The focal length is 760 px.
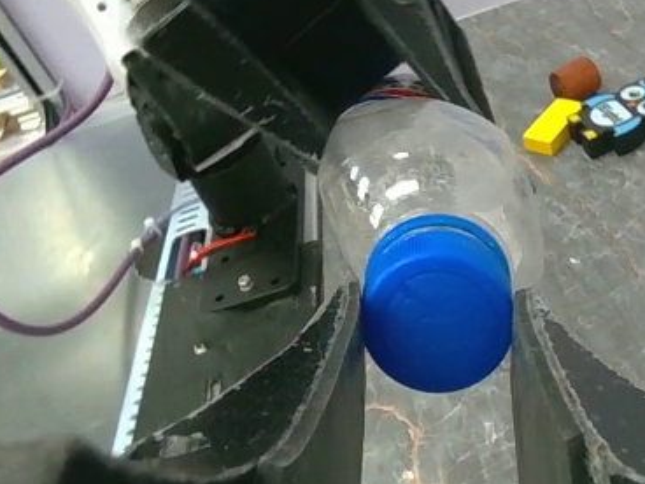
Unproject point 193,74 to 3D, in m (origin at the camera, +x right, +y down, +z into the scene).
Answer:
(-0.037, -0.050, 0.231)

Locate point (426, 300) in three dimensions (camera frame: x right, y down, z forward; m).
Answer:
(0.019, 0.010, 0.133)

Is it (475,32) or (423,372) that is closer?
(423,372)

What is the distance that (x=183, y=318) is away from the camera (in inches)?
21.10

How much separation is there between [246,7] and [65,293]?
0.431 meters

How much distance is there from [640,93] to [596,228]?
12.3 centimetres

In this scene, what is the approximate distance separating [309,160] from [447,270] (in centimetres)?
12.4

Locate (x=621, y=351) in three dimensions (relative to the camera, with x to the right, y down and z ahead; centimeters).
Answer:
(15.7, 5.8, 38.2)

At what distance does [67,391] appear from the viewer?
20.90 inches

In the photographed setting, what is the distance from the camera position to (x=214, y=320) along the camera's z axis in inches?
20.48

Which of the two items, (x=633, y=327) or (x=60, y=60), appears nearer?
(x=633, y=327)

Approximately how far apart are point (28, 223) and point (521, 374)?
68.2 centimetres

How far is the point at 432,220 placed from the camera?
0.146m

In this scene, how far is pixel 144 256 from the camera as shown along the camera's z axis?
0.618m

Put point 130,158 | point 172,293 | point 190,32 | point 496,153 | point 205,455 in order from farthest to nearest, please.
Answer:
point 130,158 > point 172,293 > point 190,32 > point 496,153 > point 205,455

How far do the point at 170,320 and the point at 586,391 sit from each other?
1.548 feet

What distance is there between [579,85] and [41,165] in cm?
54.3

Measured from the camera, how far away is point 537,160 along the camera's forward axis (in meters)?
0.523

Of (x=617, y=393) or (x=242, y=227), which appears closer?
(x=617, y=393)

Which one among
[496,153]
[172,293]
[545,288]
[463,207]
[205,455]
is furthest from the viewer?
[172,293]

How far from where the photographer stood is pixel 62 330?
578 millimetres

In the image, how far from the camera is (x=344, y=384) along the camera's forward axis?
0.096 meters

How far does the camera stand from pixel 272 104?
240 millimetres
